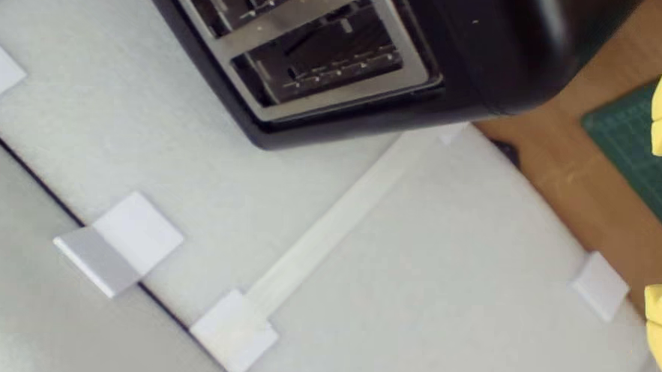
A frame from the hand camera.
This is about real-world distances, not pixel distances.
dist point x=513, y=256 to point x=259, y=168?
35.4 centimeters

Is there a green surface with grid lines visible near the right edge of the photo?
Yes

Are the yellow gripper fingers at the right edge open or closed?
Open

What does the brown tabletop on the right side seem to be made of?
Wood

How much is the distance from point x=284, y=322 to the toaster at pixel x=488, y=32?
38.4 centimeters

